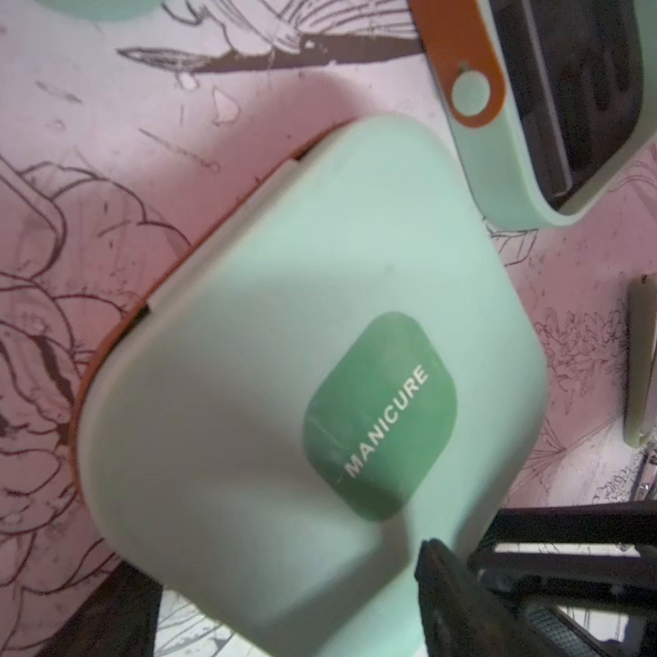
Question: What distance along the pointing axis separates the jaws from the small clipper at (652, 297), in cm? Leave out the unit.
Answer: 11.2

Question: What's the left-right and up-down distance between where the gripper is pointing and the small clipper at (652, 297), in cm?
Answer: 17.3 to the right, 2.2 up

